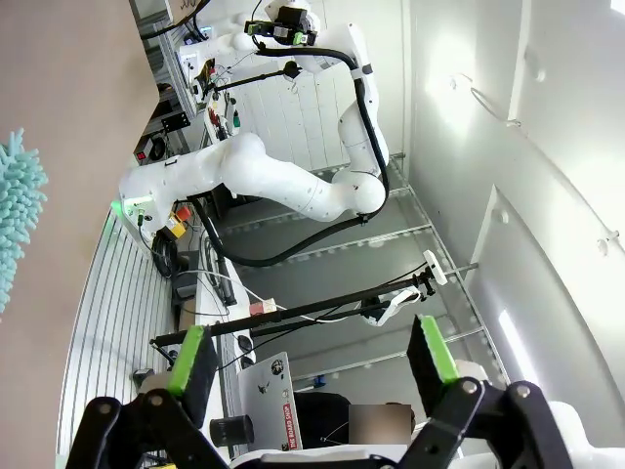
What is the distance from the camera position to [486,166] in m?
2.47

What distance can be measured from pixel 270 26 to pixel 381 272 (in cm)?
282.6

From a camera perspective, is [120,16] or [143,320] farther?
[143,320]

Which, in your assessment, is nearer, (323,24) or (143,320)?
(143,320)

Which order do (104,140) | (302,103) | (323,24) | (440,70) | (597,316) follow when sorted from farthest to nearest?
(302,103)
(323,24)
(440,70)
(597,316)
(104,140)

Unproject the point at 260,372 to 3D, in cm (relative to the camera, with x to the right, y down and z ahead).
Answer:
(-17.8, 44.9, 113.7)

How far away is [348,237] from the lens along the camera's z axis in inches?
141.11

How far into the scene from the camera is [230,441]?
2.601 feet

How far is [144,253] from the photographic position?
90.7cm

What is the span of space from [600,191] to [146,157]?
3.02m

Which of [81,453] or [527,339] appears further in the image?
[527,339]

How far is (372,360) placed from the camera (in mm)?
2722

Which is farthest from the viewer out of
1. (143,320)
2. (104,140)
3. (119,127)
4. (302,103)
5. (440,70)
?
(302,103)

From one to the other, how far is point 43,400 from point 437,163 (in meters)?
3.67

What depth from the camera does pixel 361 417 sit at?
1.65 m

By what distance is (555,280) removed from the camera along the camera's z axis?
1.90 m

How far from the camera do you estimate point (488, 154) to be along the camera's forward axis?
238.8 centimetres

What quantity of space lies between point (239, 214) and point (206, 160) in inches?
125.66

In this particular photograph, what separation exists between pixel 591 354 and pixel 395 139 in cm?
324.7

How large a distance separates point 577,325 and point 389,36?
3092 millimetres

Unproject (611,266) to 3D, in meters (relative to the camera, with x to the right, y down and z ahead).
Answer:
(1.508, 0.131, 1.327)

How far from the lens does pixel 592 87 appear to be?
1.19 m

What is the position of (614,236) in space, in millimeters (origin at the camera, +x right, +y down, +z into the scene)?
(1453, -16, 1261)
